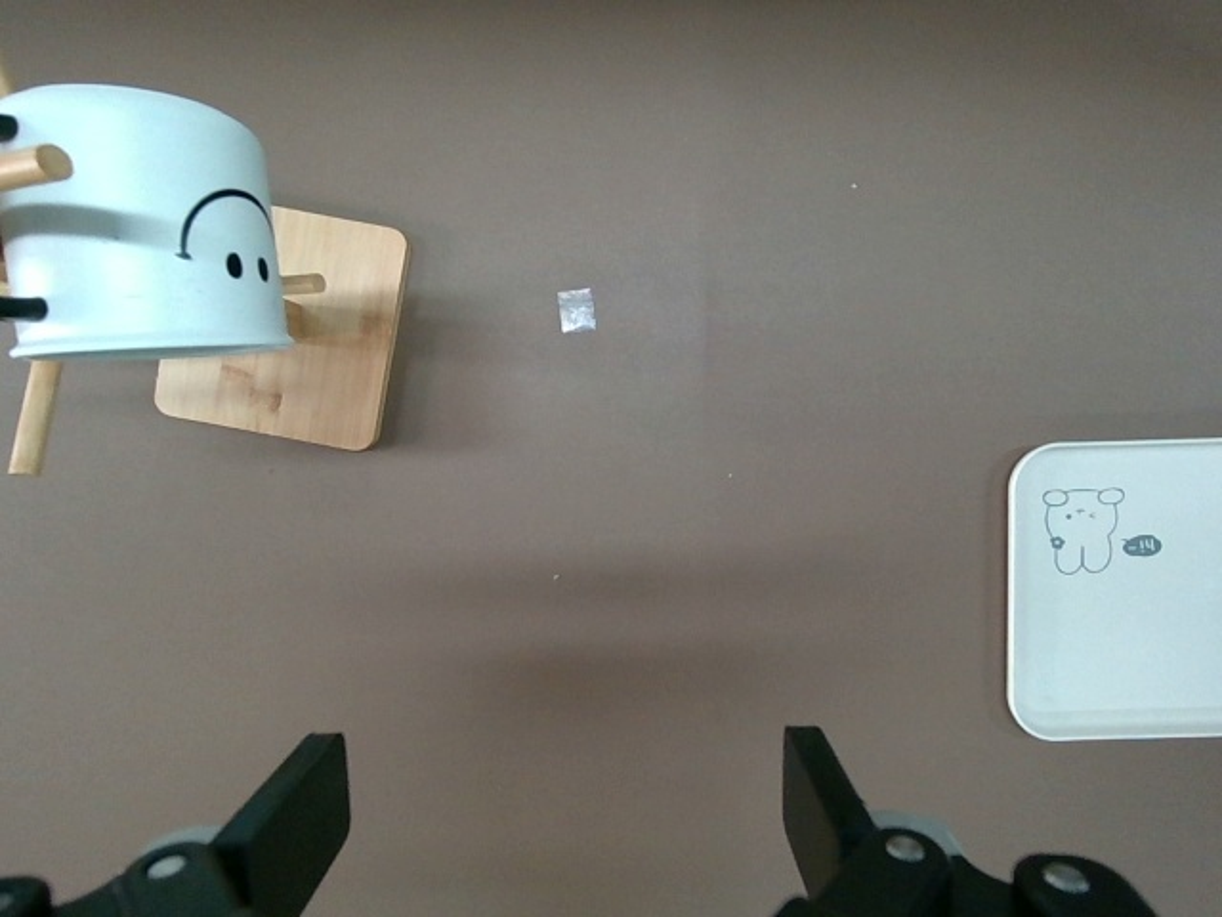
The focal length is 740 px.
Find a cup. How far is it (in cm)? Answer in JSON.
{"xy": [144, 230], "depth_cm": 24.9}
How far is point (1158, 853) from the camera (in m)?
0.55
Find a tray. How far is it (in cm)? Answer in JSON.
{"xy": [1127, 593], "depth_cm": 54.1}
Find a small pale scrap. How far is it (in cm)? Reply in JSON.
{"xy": [575, 312], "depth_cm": 53.3}
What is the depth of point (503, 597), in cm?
54.6
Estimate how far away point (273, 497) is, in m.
0.54
